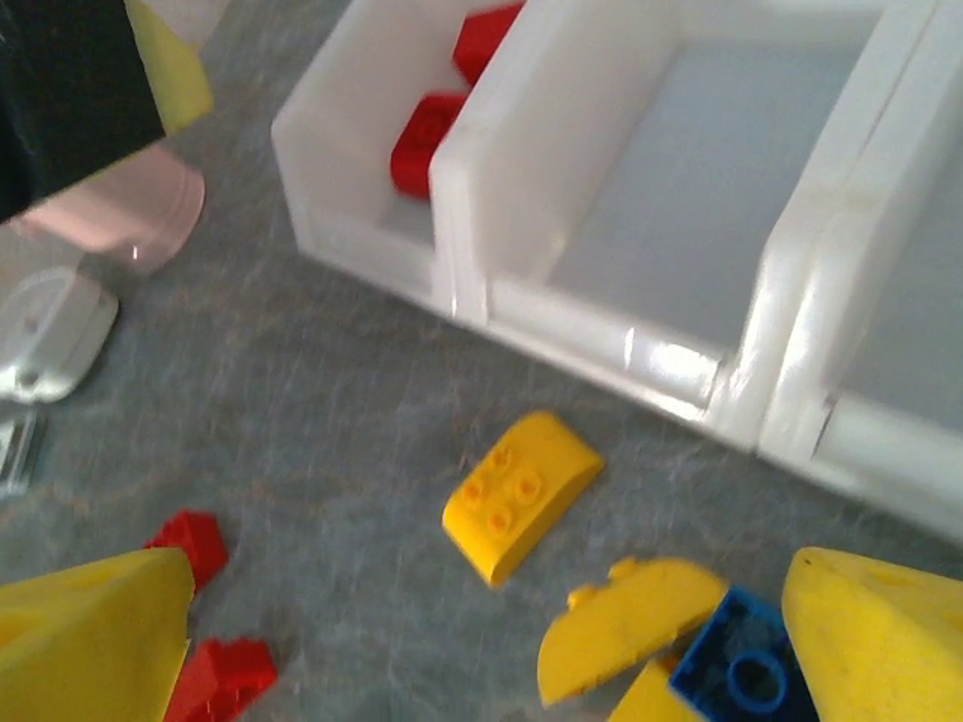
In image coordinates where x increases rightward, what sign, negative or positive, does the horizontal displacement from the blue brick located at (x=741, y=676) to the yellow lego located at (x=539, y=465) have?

negative

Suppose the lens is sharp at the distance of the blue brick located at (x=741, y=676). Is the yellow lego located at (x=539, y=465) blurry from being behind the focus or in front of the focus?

behind the focus

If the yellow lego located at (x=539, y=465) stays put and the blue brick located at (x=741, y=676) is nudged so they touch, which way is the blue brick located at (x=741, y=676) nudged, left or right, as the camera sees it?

left

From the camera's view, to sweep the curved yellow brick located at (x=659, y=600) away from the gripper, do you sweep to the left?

no

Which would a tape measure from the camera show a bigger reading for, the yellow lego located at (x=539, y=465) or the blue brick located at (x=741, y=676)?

the yellow lego

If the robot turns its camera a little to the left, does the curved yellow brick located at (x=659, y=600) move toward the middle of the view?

no

